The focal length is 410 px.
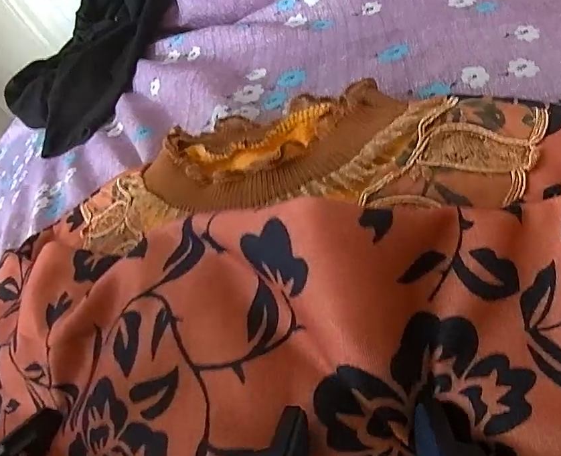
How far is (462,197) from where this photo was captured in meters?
0.149

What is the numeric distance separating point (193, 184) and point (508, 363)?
18.4 centimetres

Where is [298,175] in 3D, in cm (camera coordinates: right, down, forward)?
(0.8, -2.5, 19.0)

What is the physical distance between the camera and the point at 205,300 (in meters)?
0.145

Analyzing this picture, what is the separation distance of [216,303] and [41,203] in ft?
1.098

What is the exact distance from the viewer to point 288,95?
27.0cm

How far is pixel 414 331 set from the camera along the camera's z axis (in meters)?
0.110

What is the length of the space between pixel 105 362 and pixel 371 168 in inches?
5.41

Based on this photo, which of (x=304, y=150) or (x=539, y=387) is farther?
(x=304, y=150)

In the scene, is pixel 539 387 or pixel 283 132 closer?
pixel 539 387

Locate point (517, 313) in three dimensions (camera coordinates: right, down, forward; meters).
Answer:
(0.067, 0.023, 0.102)

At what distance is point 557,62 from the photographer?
0.613 ft

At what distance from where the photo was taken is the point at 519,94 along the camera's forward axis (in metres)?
0.183

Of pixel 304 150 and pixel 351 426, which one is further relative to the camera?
pixel 304 150

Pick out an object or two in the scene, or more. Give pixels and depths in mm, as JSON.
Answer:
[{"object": "purple flowered sheet", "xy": [485, 3], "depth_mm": 257}]

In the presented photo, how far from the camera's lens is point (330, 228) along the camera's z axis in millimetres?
132

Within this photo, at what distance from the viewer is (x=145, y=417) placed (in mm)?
127
